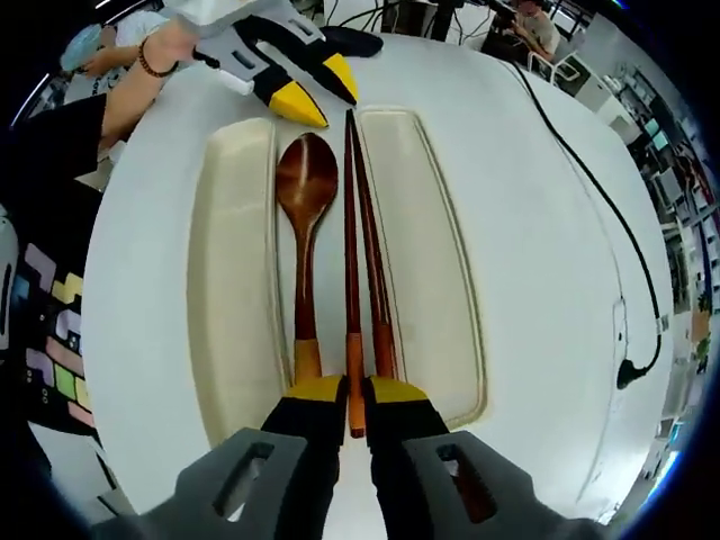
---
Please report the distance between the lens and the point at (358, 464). About 4.2 inches
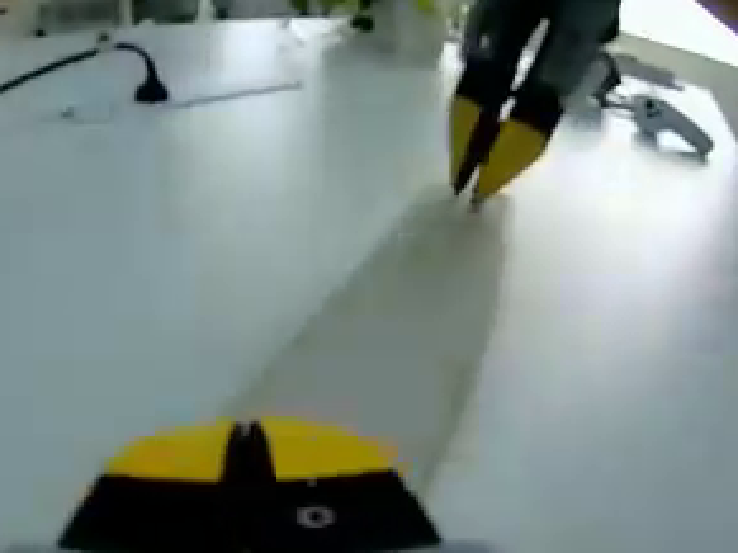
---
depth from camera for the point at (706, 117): About 38.9 inches
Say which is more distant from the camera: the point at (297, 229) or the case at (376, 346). The point at (297, 229)
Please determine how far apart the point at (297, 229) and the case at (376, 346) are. About 4.1 inches
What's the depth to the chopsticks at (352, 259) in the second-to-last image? About 5.4 inches
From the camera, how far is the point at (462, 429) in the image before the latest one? About 4.4 inches
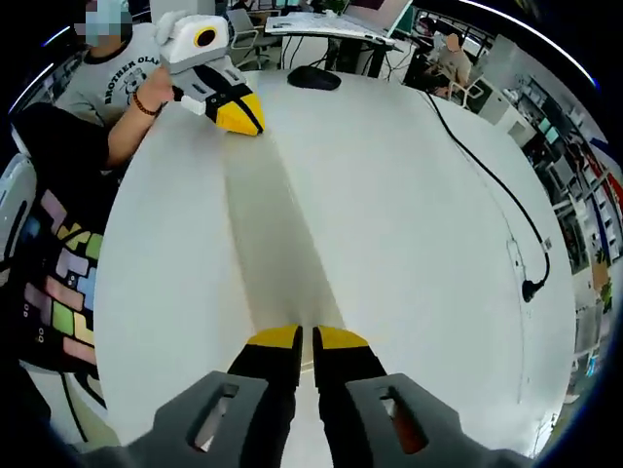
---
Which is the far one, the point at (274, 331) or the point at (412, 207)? The point at (412, 207)
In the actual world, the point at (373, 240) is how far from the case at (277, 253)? About 3.6 inches
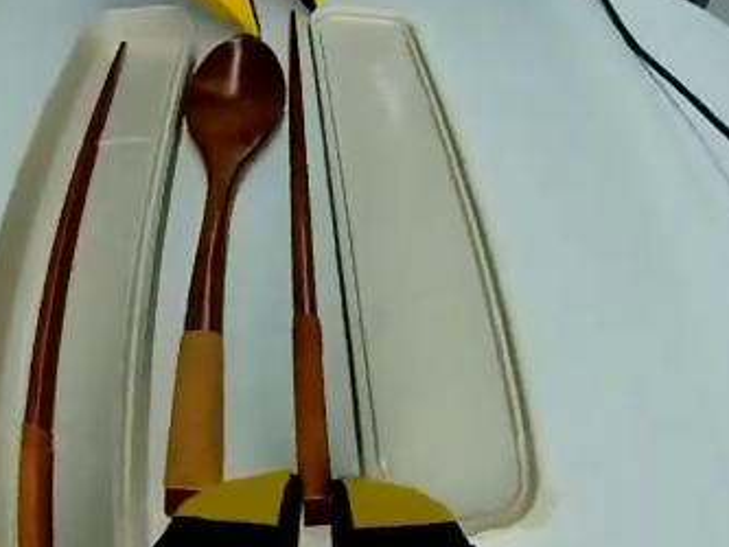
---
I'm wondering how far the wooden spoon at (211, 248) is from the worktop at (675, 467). About 7.8 inches
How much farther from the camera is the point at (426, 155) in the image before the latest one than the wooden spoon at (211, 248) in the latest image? 4.7 inches
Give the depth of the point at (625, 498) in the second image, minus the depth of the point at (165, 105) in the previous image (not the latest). -4.6 inches
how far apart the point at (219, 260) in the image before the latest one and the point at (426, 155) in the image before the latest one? About 12.3 inches
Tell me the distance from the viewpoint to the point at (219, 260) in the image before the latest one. About 6.6 inches
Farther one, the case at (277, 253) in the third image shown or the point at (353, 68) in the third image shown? The point at (353, 68) in the third image shown
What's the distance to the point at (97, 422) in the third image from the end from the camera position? About 6.1 inches
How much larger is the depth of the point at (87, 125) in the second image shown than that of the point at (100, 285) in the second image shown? About 7.3 inches
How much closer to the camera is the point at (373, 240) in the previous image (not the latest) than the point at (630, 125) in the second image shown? 21.5 inches
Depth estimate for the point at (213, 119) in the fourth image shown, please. About 6.2 inches
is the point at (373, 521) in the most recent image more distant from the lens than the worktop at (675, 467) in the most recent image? No
